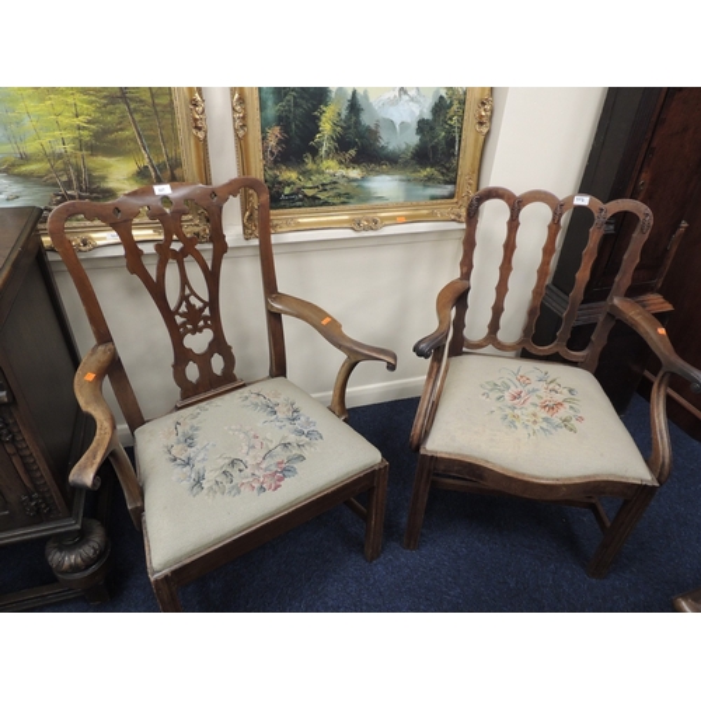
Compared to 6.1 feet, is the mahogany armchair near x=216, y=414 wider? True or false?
false
